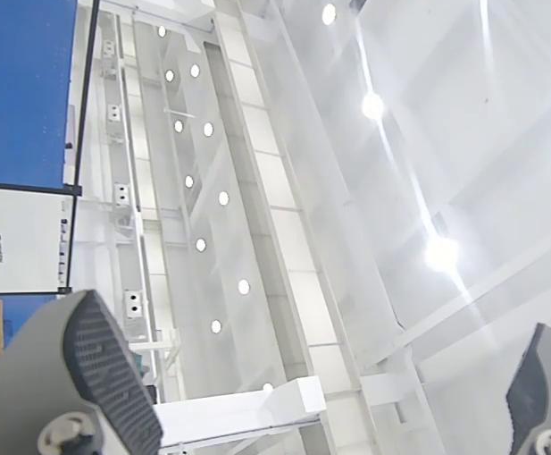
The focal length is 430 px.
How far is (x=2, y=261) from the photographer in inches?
132.48

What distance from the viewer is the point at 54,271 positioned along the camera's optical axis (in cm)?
356.4

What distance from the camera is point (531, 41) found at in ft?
13.021

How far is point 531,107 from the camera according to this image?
3939 millimetres

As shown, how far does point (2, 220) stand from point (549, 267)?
4441mm

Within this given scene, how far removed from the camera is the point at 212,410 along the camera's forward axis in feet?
17.505

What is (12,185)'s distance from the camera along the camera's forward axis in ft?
9.386

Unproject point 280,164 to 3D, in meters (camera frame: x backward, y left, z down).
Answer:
(-6.763, -0.097, -0.945)

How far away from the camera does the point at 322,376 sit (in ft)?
17.604

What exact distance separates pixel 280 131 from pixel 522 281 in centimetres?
426.4

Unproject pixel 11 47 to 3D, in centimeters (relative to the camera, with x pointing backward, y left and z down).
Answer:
(-224.6, 124.7, -83.7)

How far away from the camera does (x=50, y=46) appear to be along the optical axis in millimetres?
2278

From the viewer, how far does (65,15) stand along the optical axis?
218.8 cm

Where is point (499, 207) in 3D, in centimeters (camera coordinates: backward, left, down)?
(-415.4, -222.8, -21.1)

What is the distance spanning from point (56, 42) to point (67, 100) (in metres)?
0.318

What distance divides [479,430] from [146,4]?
7.723m
